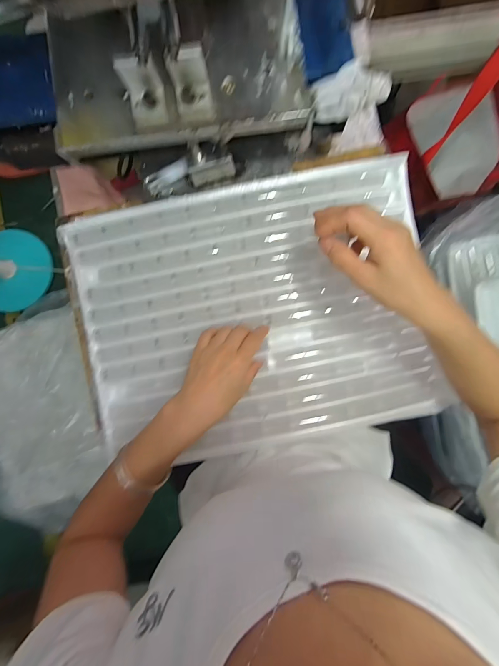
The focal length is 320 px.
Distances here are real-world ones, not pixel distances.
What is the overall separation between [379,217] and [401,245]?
0.03 m

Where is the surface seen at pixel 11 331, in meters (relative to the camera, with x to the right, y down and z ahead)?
(-0.533, -0.006, 0.737)

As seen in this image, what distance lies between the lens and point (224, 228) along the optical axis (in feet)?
1.35

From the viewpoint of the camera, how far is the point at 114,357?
429mm

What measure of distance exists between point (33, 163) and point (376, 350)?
495 mm

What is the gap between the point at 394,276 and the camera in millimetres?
260

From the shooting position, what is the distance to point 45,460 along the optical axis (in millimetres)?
700

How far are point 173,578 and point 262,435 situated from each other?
0.22 meters

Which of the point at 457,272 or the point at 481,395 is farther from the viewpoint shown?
the point at 457,272

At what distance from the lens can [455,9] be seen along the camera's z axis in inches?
13.06

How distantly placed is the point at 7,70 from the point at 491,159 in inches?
31.32

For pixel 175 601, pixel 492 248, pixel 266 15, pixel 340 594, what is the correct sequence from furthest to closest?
pixel 492 248 → pixel 266 15 → pixel 175 601 → pixel 340 594

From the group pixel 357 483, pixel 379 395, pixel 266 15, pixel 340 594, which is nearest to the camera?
pixel 340 594

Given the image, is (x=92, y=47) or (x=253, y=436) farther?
(x=253, y=436)

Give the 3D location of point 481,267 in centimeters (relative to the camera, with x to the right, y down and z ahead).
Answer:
(41.7, -11.9, 54.6)

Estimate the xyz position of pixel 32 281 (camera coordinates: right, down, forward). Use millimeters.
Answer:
(-839, -204, 1256)

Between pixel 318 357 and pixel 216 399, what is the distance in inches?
6.08

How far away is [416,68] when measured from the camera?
36.1 cm

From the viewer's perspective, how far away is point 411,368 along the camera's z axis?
1.344 feet

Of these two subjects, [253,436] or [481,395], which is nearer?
[481,395]

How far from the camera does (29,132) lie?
37.5cm

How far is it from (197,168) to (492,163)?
60.8 centimetres

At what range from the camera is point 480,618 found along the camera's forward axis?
166mm
